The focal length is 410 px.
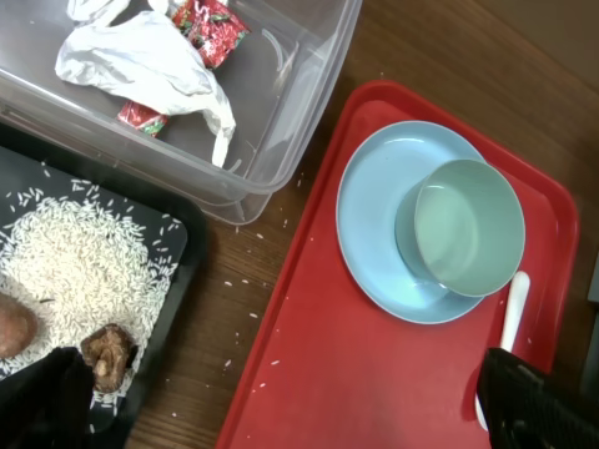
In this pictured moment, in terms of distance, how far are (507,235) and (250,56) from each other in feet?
0.921

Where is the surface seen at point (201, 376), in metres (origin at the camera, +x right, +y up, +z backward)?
(-0.075, -0.116, -0.308)

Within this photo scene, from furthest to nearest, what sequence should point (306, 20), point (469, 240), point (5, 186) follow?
point (469, 240)
point (306, 20)
point (5, 186)

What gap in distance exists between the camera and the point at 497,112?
17.44 inches

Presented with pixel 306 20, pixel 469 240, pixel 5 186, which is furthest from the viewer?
pixel 469 240

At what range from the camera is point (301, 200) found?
1.153 feet

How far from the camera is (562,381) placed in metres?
0.435

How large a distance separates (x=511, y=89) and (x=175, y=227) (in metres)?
0.391

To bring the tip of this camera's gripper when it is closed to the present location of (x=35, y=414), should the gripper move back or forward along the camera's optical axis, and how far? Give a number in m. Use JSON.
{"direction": "back", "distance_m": 0.021}

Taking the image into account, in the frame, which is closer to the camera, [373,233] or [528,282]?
[373,233]

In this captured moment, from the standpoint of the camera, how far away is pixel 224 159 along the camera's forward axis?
31.5cm

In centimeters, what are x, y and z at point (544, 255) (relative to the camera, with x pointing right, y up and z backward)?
(26.4, -3.3, -44.2)

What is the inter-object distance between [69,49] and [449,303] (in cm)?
37.5

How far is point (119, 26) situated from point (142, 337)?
0.226 metres

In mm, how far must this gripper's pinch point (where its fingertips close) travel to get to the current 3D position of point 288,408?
259

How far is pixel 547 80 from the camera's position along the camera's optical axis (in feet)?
1.564

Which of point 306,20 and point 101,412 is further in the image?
point 306,20

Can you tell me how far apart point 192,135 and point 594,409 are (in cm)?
29.9

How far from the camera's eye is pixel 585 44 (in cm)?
50.4

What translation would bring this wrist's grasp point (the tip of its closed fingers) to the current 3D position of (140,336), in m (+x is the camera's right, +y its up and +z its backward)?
(-0.111, -0.047, -0.194)

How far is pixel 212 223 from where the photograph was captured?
0.323 meters

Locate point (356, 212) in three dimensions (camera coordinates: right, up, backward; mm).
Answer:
(50, 11, -364)

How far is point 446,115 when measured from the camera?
40.0 cm

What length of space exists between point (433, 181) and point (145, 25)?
27.6 centimetres

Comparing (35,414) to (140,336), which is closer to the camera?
(35,414)

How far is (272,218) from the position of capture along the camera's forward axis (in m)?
0.341

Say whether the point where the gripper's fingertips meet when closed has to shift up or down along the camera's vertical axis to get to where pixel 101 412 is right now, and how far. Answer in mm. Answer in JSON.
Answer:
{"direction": "down", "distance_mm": 97}
